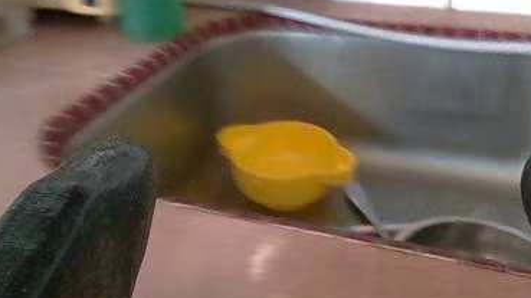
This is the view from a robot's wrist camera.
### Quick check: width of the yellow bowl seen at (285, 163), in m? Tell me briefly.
For the yellow bowl seen at (285, 163), the width is 0.117 metres.

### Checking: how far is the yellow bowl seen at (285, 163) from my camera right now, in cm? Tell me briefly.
From the viewpoint of this photo, the yellow bowl seen at (285, 163) is 57.1 centimetres away.

